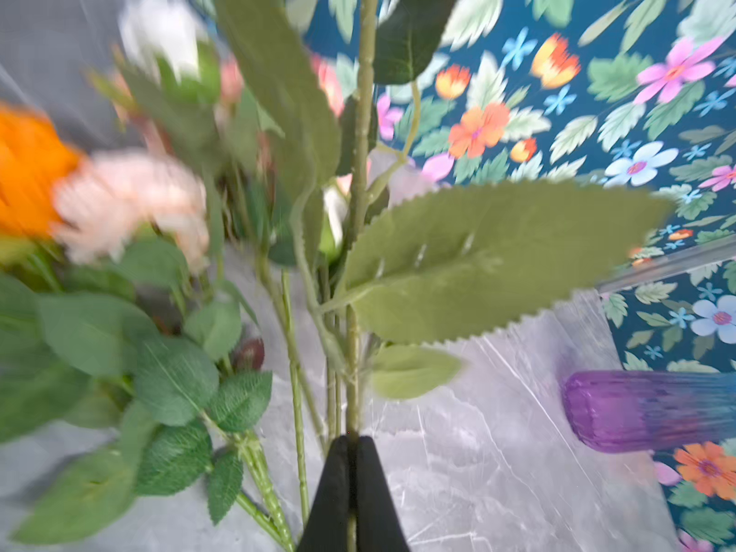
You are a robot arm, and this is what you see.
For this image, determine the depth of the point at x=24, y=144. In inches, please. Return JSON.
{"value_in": 5.2}
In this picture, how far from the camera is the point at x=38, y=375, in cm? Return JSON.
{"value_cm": 14.0}
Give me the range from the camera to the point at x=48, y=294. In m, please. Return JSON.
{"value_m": 0.143}
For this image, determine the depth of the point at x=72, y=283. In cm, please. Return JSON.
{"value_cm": 14.7}
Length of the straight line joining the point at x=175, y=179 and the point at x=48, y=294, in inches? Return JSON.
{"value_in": 3.1}
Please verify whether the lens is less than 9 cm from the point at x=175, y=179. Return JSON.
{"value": false}
